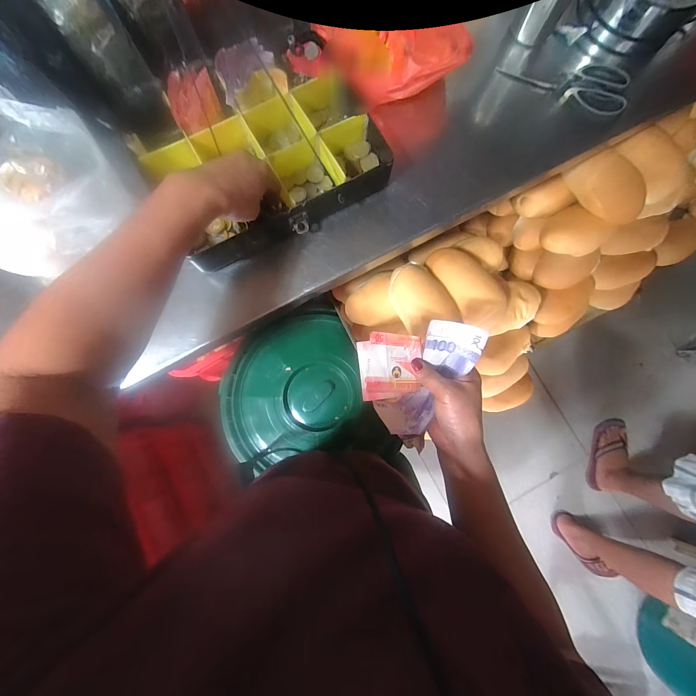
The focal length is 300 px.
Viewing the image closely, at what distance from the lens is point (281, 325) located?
715 mm

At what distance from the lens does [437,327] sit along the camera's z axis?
34.2 centimetres

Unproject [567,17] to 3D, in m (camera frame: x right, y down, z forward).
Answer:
(0.356, -0.536, 0.486)

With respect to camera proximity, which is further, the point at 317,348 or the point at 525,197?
the point at 317,348

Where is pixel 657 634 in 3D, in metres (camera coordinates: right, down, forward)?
(0.966, 0.895, 0.935)

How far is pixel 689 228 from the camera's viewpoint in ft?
2.277

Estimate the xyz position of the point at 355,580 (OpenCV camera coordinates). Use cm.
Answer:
(0.5, 14.4, 18.6)

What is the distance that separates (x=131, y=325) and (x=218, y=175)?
16.1cm

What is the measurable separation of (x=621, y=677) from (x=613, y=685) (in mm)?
37

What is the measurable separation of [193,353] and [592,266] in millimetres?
735

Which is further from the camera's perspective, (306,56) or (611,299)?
(611,299)

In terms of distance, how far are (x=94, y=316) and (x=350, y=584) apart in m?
0.254

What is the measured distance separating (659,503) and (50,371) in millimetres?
1437

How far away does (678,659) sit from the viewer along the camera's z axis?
881 millimetres

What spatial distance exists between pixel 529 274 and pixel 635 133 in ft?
0.838

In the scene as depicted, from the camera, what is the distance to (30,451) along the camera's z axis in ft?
0.532

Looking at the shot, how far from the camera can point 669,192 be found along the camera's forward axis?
20.23 inches

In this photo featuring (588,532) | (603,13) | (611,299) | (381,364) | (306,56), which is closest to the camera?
(381,364)

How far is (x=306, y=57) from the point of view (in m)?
0.410

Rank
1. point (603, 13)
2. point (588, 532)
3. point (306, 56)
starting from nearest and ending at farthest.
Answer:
point (306, 56) → point (603, 13) → point (588, 532)

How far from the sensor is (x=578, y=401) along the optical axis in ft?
3.727

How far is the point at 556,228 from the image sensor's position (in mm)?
538

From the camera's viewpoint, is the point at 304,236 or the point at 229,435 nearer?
the point at 304,236
